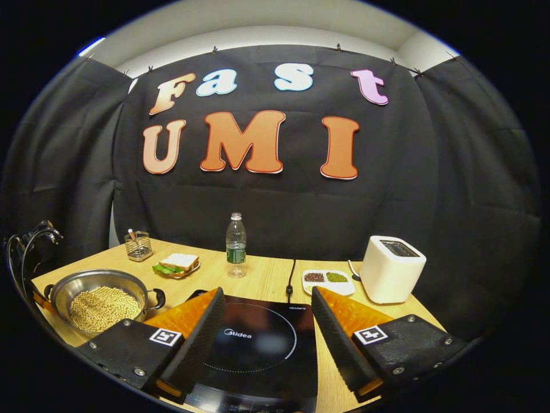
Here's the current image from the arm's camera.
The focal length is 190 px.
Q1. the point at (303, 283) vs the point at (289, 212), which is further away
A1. The point at (289, 212)

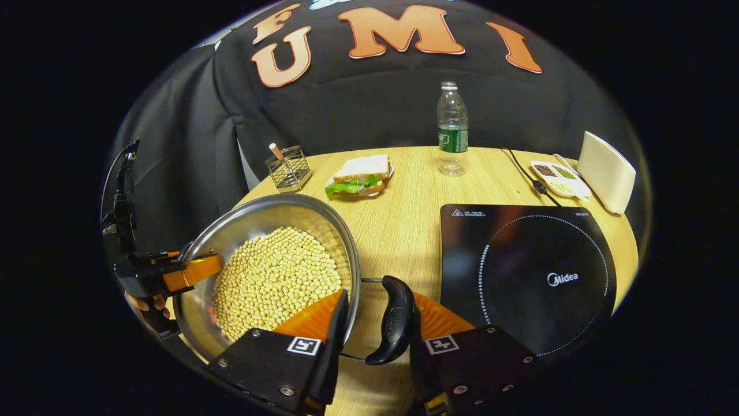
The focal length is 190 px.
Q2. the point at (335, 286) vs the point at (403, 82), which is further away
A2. The point at (403, 82)

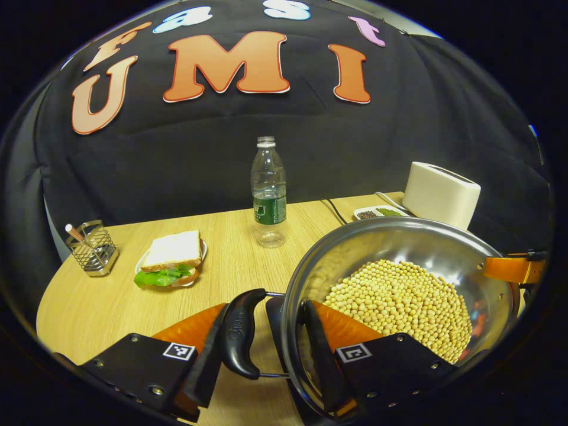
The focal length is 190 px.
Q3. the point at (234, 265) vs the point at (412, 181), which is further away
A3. The point at (412, 181)

